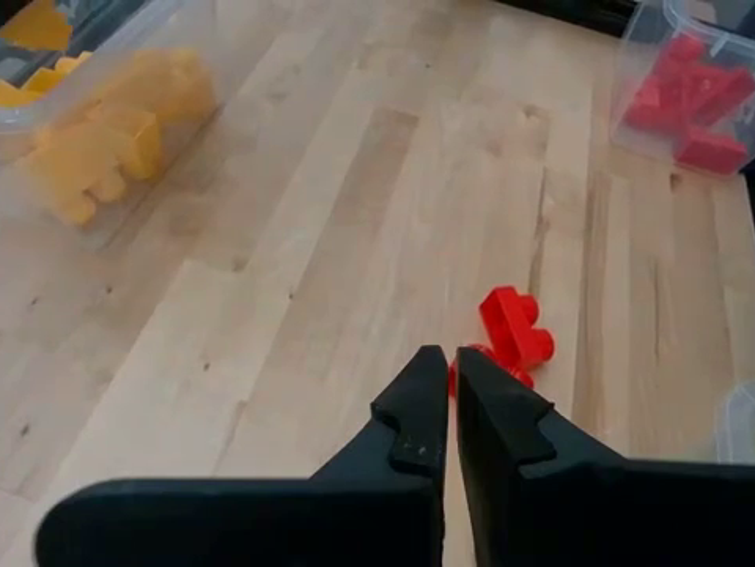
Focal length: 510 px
what length is the red block @ <510, 309>
Report lengths in cm. A rough figure will do. Tell me briefly.

7 centimetres or so.

How much is the width of the red block @ <510, 309>? Report lengths in cm. A rough figure will do. Tell me briefly.

4 centimetres

depth from camera for the red block @ <510, 309>
Report lengths in cm. A rough figure will do. Tell me briefly.

About 40 centimetres from the camera.

